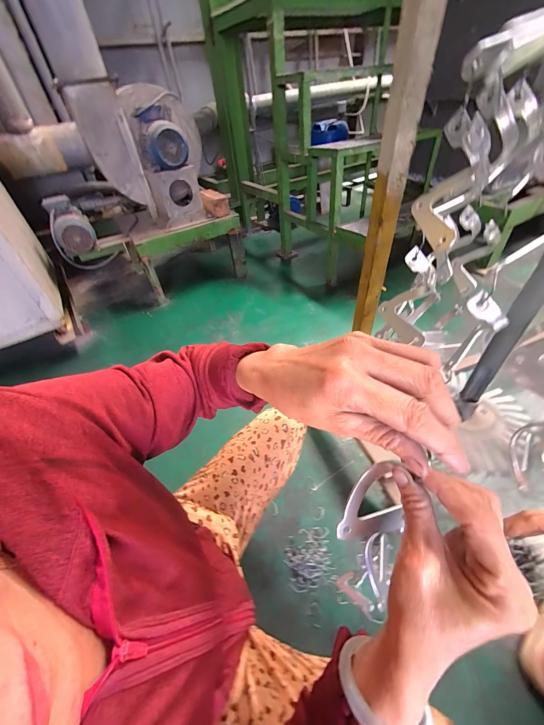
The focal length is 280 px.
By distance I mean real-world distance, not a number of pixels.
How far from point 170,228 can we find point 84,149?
0.635 m

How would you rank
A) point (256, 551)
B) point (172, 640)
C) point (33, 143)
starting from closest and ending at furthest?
1. point (172, 640)
2. point (256, 551)
3. point (33, 143)

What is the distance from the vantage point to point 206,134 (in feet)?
6.011

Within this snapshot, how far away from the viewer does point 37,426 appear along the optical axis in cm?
19.1

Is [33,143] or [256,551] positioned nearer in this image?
[256,551]

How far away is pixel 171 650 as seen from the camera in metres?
0.211

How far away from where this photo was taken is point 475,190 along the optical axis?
0.930ft

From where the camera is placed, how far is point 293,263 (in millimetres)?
1783

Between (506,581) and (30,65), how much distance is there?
7.607 feet

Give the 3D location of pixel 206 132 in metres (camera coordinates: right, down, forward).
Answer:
(-0.425, -1.494, 1.814)

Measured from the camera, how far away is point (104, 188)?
1.642 meters

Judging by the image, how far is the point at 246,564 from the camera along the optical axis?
2.269ft

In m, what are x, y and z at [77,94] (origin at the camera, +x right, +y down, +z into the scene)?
(-0.773, -1.064, 1.111)

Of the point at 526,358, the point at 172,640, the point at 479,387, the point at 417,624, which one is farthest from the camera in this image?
the point at 479,387

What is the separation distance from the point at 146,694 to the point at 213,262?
2.001 metres

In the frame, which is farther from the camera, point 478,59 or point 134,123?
point 134,123

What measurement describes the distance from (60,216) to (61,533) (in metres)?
1.443

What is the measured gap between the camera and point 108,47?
1725 mm

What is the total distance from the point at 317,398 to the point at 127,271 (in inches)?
80.93

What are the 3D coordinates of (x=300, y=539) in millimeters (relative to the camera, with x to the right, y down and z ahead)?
(73, 454, 719)

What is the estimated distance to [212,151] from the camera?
198.1 cm

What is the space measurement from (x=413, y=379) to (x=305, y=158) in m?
1.528

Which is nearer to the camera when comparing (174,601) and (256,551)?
(174,601)
